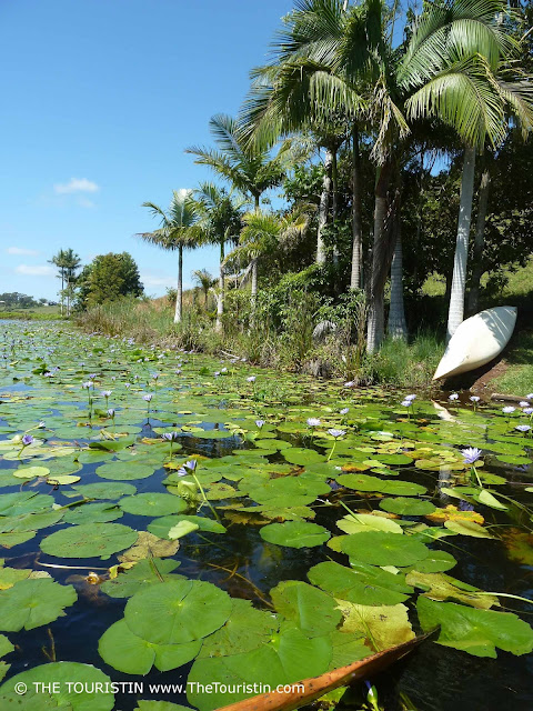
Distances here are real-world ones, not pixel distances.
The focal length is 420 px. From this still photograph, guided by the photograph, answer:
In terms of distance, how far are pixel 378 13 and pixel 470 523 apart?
8.09m

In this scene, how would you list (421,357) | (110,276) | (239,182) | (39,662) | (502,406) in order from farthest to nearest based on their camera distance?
(110,276) → (239,182) → (421,357) → (502,406) → (39,662)

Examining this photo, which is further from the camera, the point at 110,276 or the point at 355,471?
the point at 110,276

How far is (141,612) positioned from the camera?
1.27m

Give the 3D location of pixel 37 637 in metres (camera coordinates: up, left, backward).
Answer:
(-0.84, 0.68, -1.27)

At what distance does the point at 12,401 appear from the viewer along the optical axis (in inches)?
171

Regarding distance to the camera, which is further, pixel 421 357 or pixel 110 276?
pixel 110 276

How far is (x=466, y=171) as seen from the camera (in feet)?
26.6

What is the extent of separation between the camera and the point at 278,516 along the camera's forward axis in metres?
2.07

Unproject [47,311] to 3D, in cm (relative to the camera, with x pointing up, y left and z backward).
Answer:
(646, 3229, -6244)

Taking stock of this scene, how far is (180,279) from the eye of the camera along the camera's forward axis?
1883cm

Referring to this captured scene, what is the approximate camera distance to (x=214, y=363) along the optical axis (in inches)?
351

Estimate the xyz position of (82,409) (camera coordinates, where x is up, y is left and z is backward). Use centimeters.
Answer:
(-54, 185, -428)

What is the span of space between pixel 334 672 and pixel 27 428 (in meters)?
3.16

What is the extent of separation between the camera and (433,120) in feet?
28.9

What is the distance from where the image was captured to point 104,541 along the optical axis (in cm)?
173

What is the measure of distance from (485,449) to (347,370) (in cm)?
376

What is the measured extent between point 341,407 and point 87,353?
22.5 ft

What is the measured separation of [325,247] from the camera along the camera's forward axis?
1192 cm

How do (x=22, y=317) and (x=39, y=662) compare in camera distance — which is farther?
(x=22, y=317)

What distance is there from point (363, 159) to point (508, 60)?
3973mm

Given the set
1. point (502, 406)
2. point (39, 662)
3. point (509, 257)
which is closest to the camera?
point (39, 662)

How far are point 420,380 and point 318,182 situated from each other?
25.6 ft
